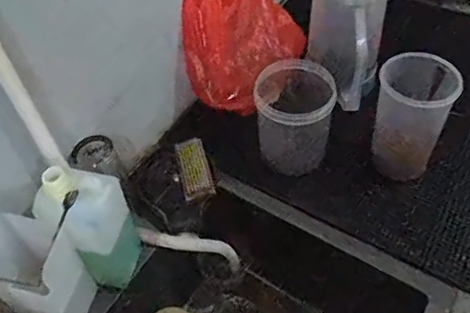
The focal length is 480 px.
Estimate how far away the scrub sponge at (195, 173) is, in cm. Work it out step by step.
Opposite edges: (186, 141), (202, 198)
Physical size ≈ 9.2 cm
Apparent size = sqrt((202 - 186)^2 + (198 - 141)^2) = 59 px
Depth = focal length * physical size / apparent size = 480 * 9.2 / 59 = 74.8 cm
